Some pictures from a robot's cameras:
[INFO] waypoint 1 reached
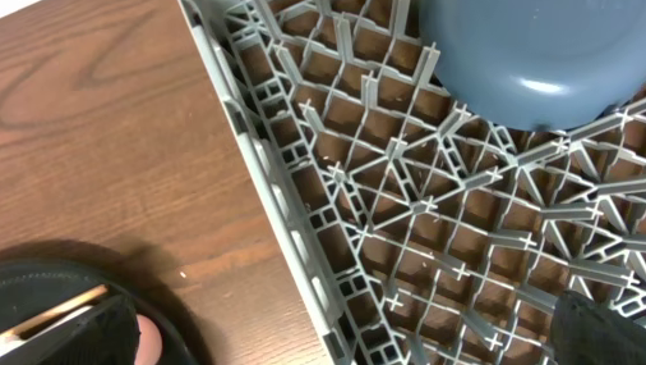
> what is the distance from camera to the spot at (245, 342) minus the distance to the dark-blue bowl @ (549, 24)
The depth of the spot at (245, 342) minus the depth of the dark-blue bowl @ (549, 24) comes out to 10.9 centimeters.
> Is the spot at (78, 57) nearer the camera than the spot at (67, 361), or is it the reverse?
Of the spot at (67, 361) and the spot at (78, 57), the one nearer the lens is the spot at (67, 361).
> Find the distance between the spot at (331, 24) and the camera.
The spot at (331, 24) sits 40.5 centimeters from the camera.
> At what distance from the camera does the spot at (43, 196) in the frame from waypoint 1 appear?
The spot at (43, 196) in the frame from waypoint 1 is at a depth of 43.4 centimeters.
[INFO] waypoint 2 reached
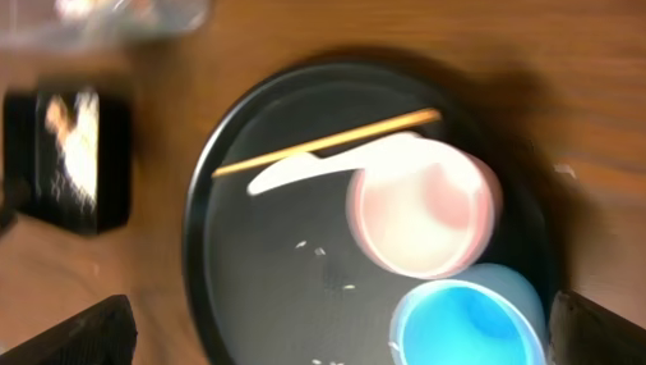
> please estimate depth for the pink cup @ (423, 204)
The estimated depth of the pink cup @ (423, 204) from the camera is 24.1 centimeters.
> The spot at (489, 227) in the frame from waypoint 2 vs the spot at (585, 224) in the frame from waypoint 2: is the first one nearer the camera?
Yes
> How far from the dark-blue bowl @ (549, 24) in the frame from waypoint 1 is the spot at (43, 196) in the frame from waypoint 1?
The distance from the spot at (43, 196) in the frame from waypoint 1 to the dark-blue bowl @ (549, 24) in the frame from waypoint 1 is 49.0 centimeters.
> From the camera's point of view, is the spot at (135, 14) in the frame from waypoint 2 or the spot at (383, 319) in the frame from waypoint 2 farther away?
Depth comparison of the spot at (383, 319) in the frame from waypoint 2 and the spot at (135, 14) in the frame from waypoint 2: the farther is the spot at (135, 14) in the frame from waypoint 2.
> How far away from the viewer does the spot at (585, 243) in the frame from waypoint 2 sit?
The photo places the spot at (585, 243) in the frame from waypoint 2 at a depth of 25.6 centimeters.
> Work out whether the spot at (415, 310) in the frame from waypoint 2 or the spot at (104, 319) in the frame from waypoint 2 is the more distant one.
In terms of distance to the camera, between the spot at (415, 310) in the frame from waypoint 2 and the spot at (104, 319) in the frame from waypoint 2 the larger belongs to the spot at (415, 310) in the frame from waypoint 2.
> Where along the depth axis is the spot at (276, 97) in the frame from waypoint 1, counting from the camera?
The estimated depth of the spot at (276, 97) in the frame from waypoint 1 from the camera is 39.7 centimeters.
